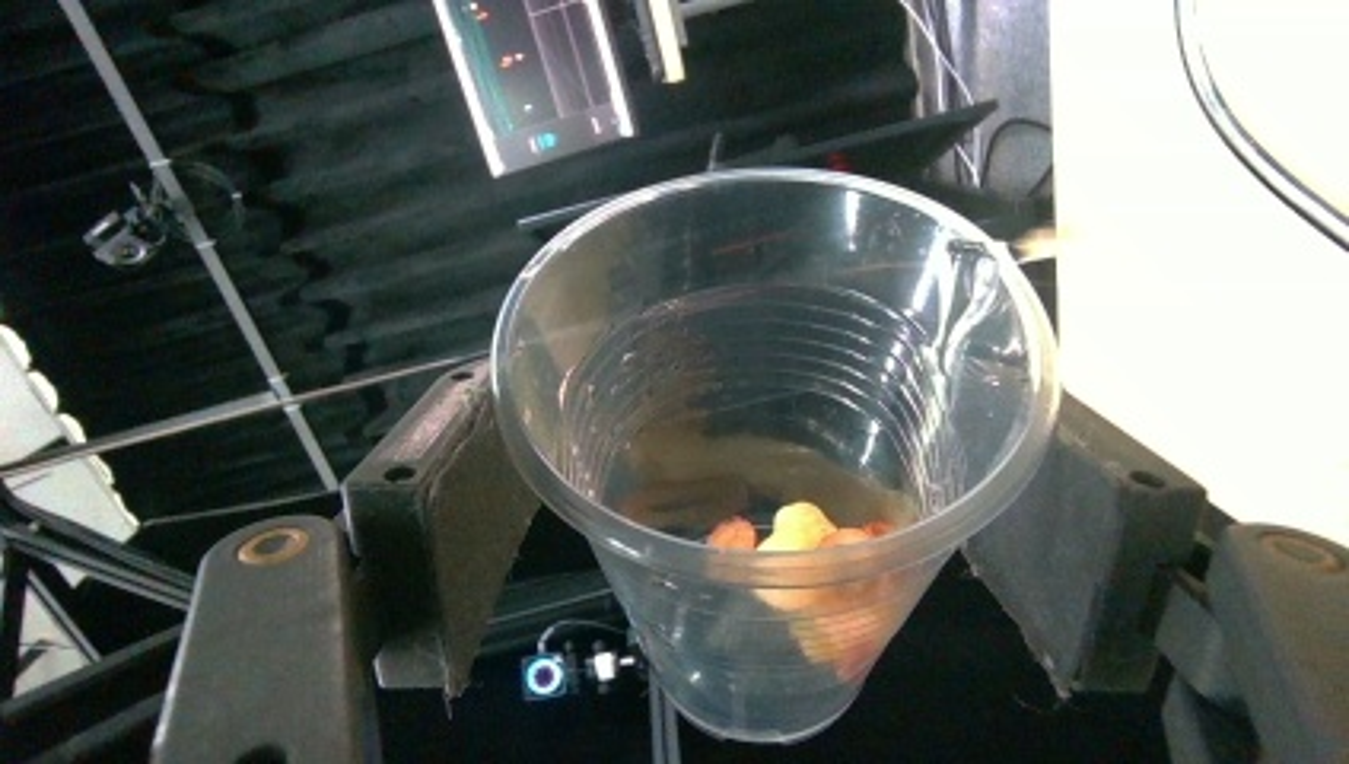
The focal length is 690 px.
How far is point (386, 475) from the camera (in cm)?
7.4
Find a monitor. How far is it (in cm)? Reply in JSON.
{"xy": [532, 81], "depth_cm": 164.3}
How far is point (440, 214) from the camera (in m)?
2.101
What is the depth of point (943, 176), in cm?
196.7
